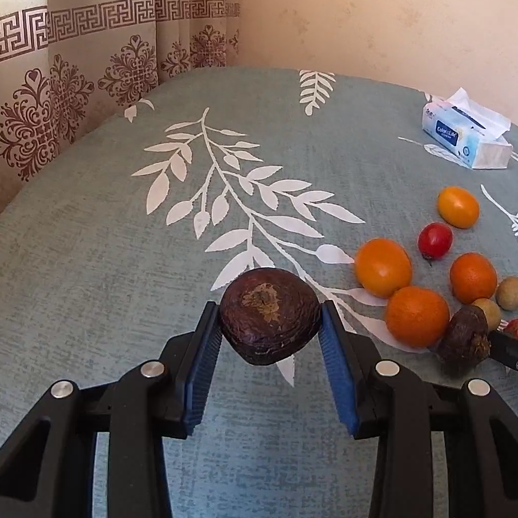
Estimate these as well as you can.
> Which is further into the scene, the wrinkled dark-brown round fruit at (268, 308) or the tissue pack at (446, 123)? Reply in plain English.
Between the wrinkled dark-brown round fruit at (268, 308) and the tissue pack at (446, 123), the more distant from the lens is the tissue pack.
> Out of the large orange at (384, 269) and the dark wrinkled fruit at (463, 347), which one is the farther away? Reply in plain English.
Looking at the large orange at (384, 269) and the dark wrinkled fruit at (463, 347), the one further back is the large orange.
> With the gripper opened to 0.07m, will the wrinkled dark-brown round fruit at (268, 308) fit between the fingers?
Yes.
